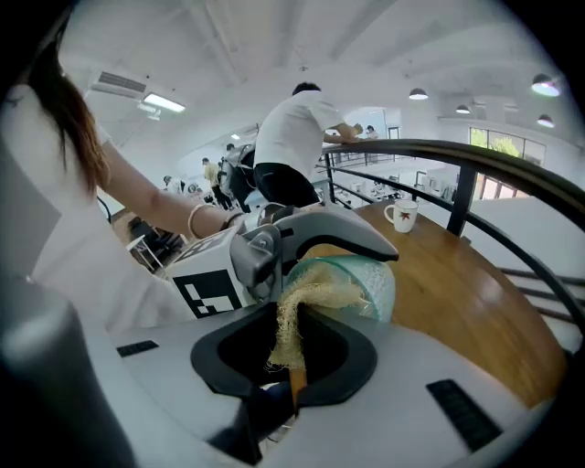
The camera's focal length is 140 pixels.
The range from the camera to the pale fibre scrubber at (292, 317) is 0.092 m.
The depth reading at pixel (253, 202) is 1.189 m.
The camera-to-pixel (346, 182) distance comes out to 3.267 m.
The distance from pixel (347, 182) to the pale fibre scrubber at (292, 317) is 3.772 m.
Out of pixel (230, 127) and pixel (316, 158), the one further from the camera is pixel (230, 127).
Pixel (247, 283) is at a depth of 0.099 m.
